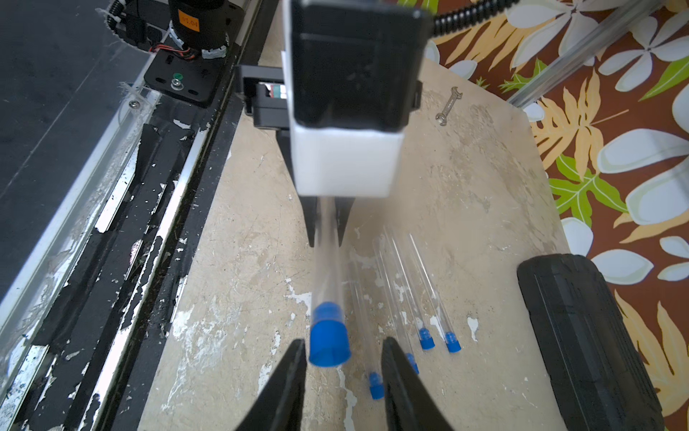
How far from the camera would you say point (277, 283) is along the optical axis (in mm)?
273

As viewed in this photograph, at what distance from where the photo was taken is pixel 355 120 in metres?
0.061

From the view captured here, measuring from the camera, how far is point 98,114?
0.848ft

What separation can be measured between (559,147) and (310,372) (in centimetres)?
75.8

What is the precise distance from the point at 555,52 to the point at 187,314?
3.025 ft

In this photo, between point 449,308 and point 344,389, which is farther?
point 449,308

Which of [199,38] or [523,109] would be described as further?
[523,109]

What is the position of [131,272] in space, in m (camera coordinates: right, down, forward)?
(-0.199, 0.050, 0.226)

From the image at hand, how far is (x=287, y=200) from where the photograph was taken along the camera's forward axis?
0.313 metres

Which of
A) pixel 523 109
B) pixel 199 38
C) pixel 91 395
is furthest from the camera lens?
pixel 523 109

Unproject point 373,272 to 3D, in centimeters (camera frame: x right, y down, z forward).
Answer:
(4.1, 7.2, 32.4)

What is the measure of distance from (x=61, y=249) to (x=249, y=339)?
0.180 m

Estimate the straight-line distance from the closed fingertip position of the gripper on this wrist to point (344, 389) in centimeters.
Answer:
20.7

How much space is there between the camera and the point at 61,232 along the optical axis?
0.215 metres

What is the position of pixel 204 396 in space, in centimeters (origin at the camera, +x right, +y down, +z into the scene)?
(-12.4, 15.2, 21.6)

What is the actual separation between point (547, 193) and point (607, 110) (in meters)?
0.201

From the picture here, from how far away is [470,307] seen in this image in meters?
0.366

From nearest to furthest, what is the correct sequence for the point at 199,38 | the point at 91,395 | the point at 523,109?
1. the point at 91,395
2. the point at 199,38
3. the point at 523,109

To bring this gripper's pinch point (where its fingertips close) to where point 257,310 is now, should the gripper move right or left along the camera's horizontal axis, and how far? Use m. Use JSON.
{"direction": "left", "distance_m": 0.091}

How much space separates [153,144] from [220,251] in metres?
0.137

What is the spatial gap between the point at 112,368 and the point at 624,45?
100.2 cm

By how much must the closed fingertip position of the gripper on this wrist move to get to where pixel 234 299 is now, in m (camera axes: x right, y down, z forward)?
(-0.113, 0.032, 0.156)

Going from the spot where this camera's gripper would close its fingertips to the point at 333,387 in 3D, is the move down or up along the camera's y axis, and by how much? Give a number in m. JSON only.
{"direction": "down", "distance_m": 0.120}

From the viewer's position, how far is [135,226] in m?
0.240

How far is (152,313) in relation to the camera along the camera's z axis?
22.8 centimetres

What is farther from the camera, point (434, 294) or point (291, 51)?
point (434, 294)

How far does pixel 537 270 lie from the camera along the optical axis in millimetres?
396
